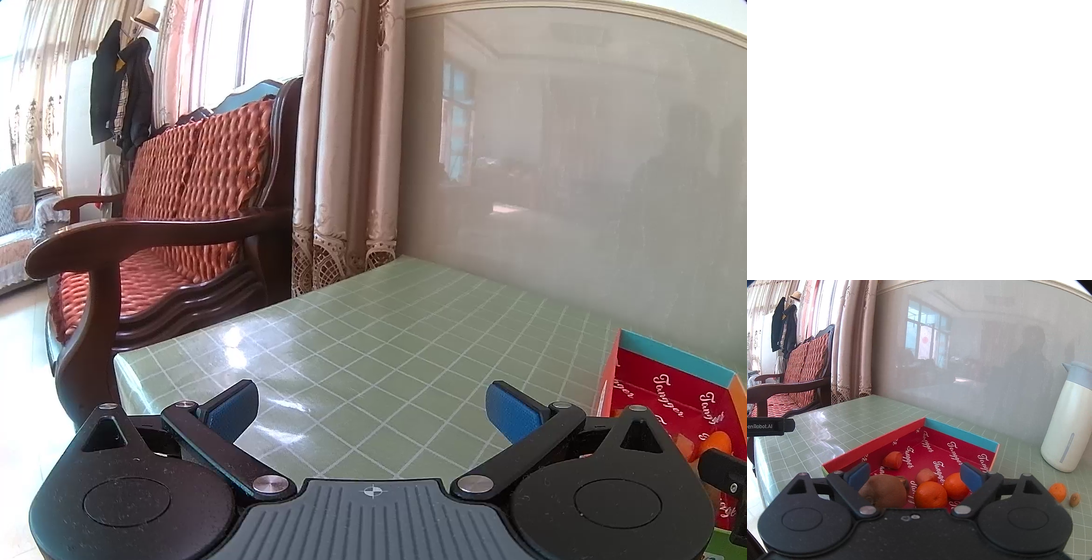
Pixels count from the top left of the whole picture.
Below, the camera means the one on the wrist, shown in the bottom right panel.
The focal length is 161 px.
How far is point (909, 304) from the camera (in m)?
0.511
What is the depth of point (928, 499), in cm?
16.8
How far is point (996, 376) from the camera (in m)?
0.416
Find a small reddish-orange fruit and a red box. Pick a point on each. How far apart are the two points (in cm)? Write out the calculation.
Small reddish-orange fruit: pixel (925, 475), depth ~ 21.1 cm
Red box: pixel (874, 443), depth ~ 23.5 cm
Difference across the image ~ 8.6 cm
Depth difference = 23.5 - 21.1 = 2.4 cm
Distance = sqrt(difference across the image**2 + depth difference**2) = sqrt(8.6**2 + 2.4**2) = 8.9 cm
